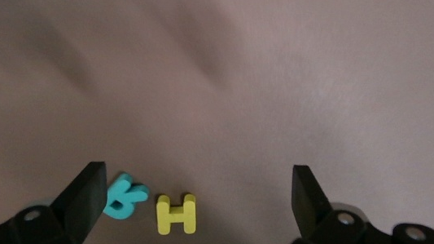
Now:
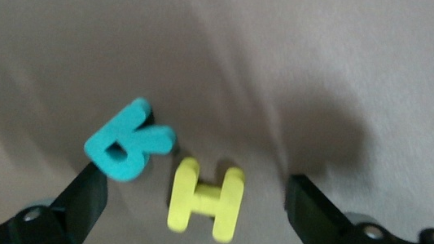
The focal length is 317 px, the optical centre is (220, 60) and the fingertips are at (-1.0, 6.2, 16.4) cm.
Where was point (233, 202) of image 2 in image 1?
[191, 212]
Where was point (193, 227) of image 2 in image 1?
[173, 230]
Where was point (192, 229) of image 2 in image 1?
[173, 231]
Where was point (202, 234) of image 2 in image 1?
[179, 233]
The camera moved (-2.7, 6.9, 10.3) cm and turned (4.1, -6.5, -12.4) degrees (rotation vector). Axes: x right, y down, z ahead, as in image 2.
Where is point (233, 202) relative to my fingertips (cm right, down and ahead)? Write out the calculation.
In image 1: (191, 212)
Lens distortion: small
Without the rotation = (191, 212) rotated by (-4.1, 6.5, 12.4) degrees = (191, 233)
Parallax in x = 191 − 233 = -42 px
Pixels from centre = 191 − 220 = -29 px
Depth = (focal length × move right − pixels from centre × move ahead) ÷ parallax = (317 × (-2.7) − (-29) × 10.3) ÷ (-42) = (-855.9 − (-298.7)) ÷ (-42) = -557.2 ÷ (-42) = 13.3 cm
Right of the camera = (x − centre x) × depth ÷ focal length = (233 − 220) × 13.3 ÷ 317 = 0.5 cm
Down from the camera = (y − centre y) × depth ÷ focal length = (202 − 60) × 13.3 ÷ 317 = 6.0 cm
Offset = (right, down, depth) − fingertips = (0.5, 6.0, 13.3) − (-1.0, 6.2, 16.4) = (1.5, -0.2, -3.1) cm
Between the fingers? maybe
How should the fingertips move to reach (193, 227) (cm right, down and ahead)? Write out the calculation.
In image 1: (173, 230)
Lens distortion: small
Without the rotation = (173, 230) rotated by (-4.1, 6.5, 12.4) degrees = (169, 246)
Parallax in x = 169 − 193 = -24 px
Pixels from centre = 169 − 220 = -51 px
Depth = (focal length × move right − pixels from centre × move ahead) ÷ parallax = (317 × (-2.7) − (-51) × 10.3) ÷ (-24) = (-855.9 − (-525.3)) ÷ (-24) = -330.6 ÷ (-24) = 13.8 cm
Right of the camera = (x − centre x) × depth ÷ focal length = (193 − 220) × 13.8 ÷ 317 = -1.2 cm
Down from the camera = (y − centre y) × depth ÷ focal length = (227 − 60) × 13.8 ÷ 317 = 7.3 cm
Offset = (right, down, depth) − fingertips = (-1.2, 7.3, 13.8) − (-1.0, 6.2, 16.4) = (-0.2, 1.1, -2.6) cm
Between the fingers? maybe
